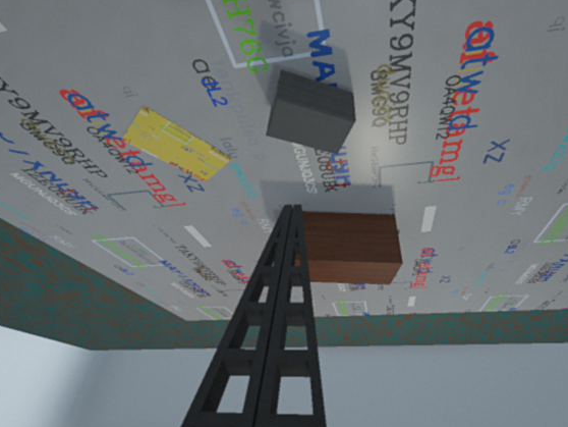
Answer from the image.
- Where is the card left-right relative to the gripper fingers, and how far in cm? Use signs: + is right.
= -12.9
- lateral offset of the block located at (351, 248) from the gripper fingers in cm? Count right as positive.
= 4.6
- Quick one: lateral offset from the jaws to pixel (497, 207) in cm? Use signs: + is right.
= 21.8
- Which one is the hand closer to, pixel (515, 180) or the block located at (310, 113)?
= block located at (310, 113)
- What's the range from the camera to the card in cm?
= 28.6
